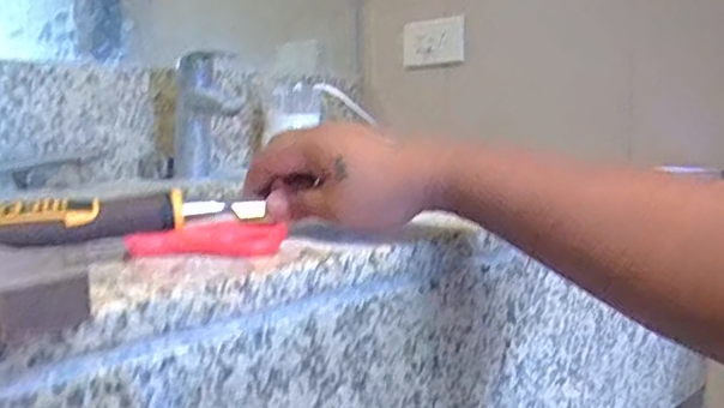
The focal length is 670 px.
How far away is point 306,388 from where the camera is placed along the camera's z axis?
0.38 meters

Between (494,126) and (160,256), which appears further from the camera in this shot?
(494,126)

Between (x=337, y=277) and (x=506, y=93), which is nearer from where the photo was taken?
(x=337, y=277)

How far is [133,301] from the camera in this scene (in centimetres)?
30.3

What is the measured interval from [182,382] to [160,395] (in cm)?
1.2

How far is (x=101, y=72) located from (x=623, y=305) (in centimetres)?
74.2

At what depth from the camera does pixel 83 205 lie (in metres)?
0.41

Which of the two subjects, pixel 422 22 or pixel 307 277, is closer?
pixel 307 277

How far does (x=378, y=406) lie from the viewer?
42.0 cm

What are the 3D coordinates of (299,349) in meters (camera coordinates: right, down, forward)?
(-0.035, 0.080, 0.371)

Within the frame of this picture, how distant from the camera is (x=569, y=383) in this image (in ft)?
1.93

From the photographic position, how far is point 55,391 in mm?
282

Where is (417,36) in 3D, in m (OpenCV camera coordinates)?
(0.090, -0.271, 1.090)

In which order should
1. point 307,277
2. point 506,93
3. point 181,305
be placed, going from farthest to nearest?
point 506,93, point 307,277, point 181,305

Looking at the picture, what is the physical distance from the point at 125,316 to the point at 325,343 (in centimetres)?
12.3

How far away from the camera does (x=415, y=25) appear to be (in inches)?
43.44

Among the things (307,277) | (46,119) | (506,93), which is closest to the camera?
(307,277)

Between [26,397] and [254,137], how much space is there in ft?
2.64

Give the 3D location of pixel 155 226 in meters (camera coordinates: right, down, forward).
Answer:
(-0.130, 0.014, 0.423)

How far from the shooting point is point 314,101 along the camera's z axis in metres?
1.05

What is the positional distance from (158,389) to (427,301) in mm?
191

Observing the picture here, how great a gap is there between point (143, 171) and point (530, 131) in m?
0.59

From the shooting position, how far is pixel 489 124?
1.10 m
